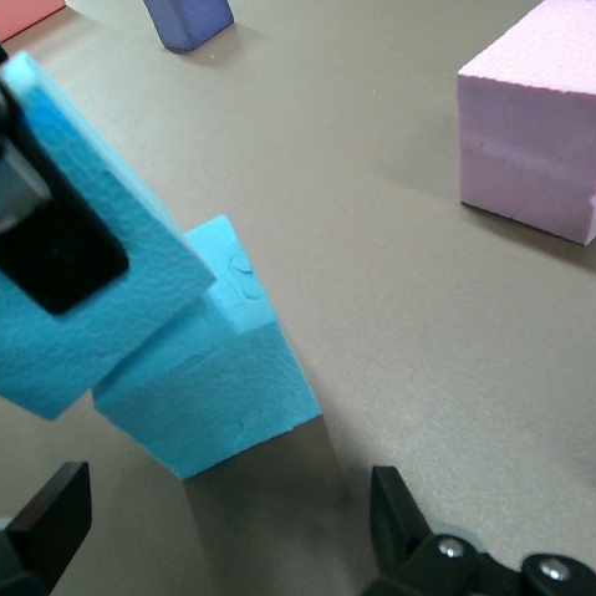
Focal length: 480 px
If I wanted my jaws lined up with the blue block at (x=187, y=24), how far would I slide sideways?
With respect to the gripper tips, the lateral displacement of the blue block at (x=187, y=24) is 0.063 m left.
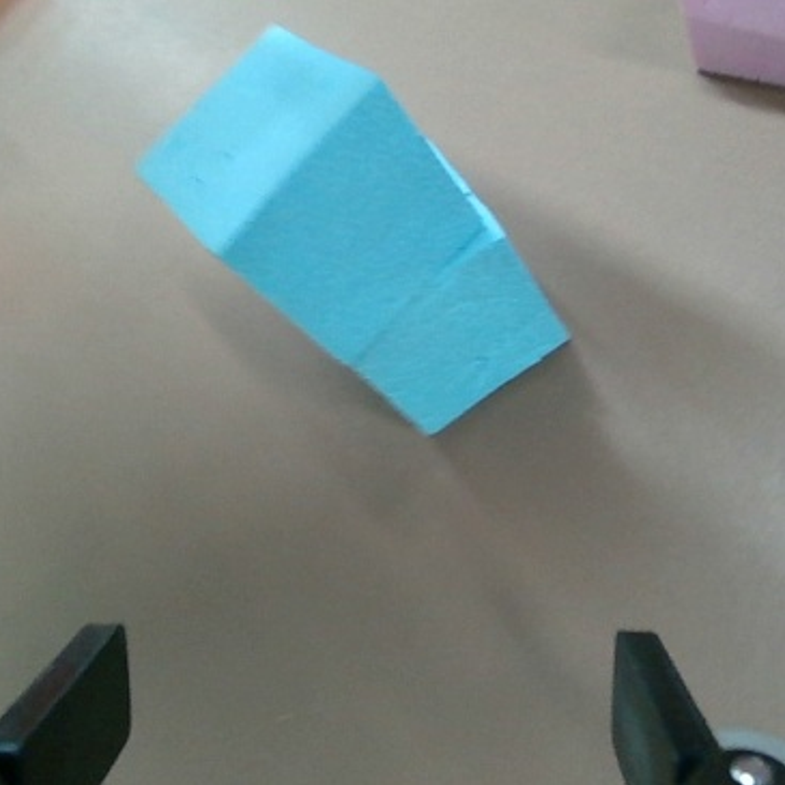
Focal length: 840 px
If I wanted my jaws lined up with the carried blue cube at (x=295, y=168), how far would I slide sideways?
With respect to the gripper tips, the lateral displacement of the carried blue cube at (x=295, y=168) is 0.021 m left.
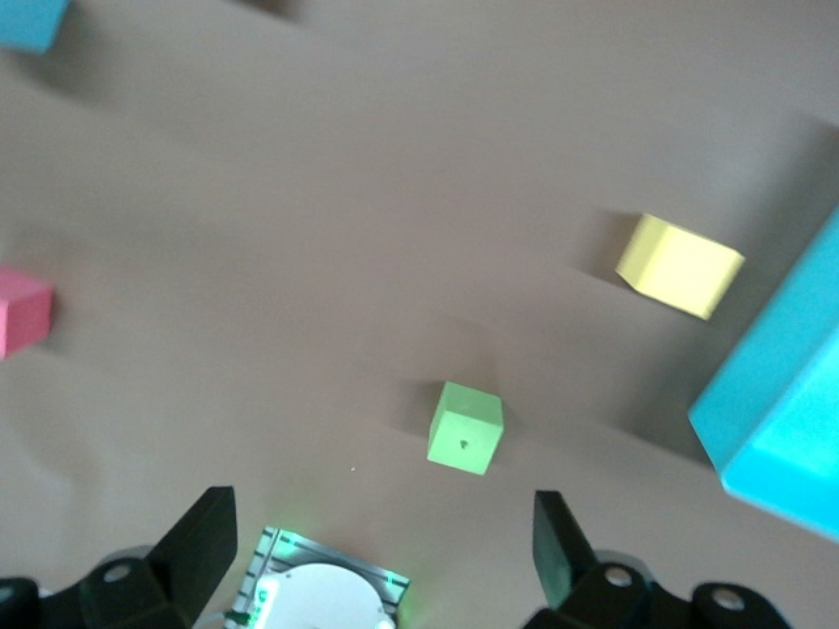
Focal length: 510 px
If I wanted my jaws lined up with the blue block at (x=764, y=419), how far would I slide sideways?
With respect to the gripper tips, the lateral displacement of the blue block at (x=764, y=419) is 0.304 m right.
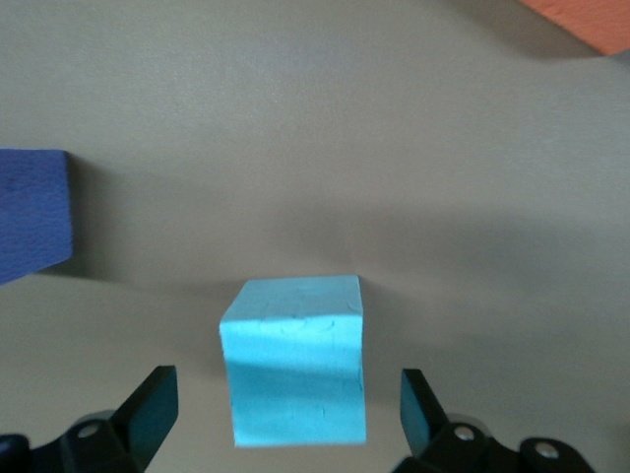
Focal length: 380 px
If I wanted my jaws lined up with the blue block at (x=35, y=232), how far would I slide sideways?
With respect to the gripper tips, the lateral displacement of the blue block at (x=35, y=232) is 0.128 m left.
